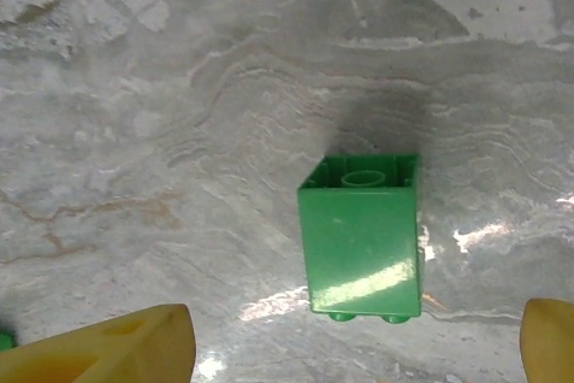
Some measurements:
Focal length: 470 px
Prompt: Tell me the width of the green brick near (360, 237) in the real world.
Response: 1.3in.

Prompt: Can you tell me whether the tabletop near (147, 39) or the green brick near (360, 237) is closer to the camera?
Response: The green brick.

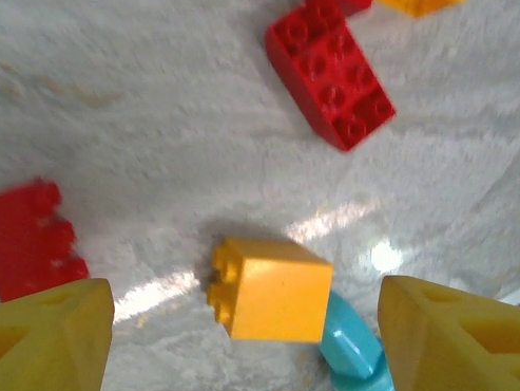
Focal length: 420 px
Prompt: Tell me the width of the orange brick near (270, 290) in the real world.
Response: 1.9in.

